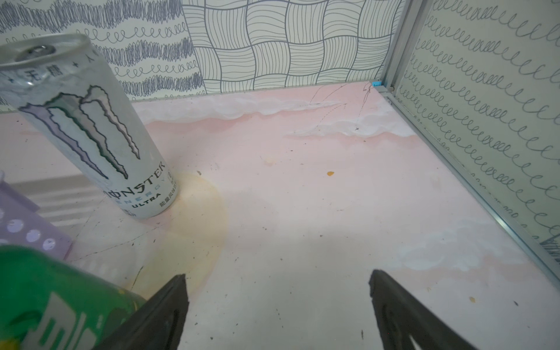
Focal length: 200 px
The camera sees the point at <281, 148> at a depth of 275 millimetres.
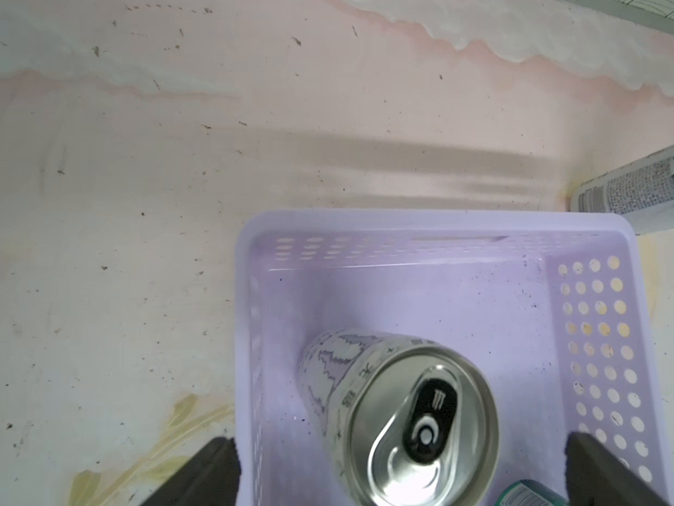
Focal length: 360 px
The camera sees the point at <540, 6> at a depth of 343 millimetres.
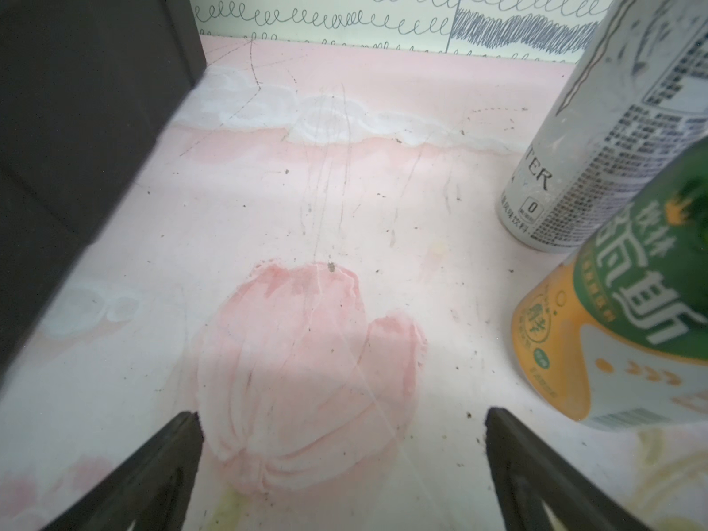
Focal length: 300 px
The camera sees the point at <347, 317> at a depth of 162 millimetres.
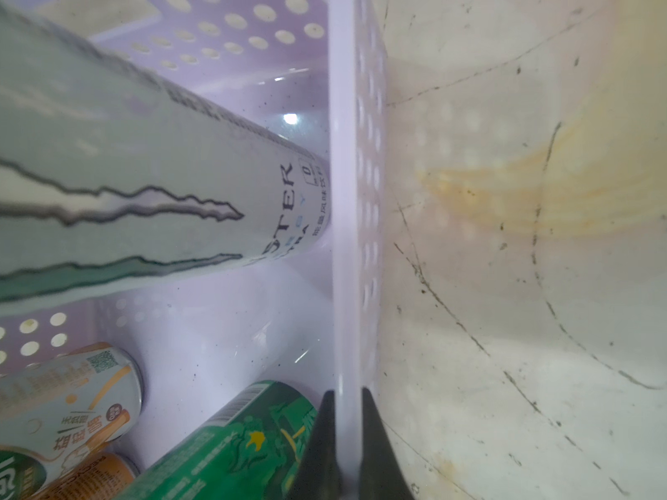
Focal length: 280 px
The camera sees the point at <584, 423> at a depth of 114 millimetres.
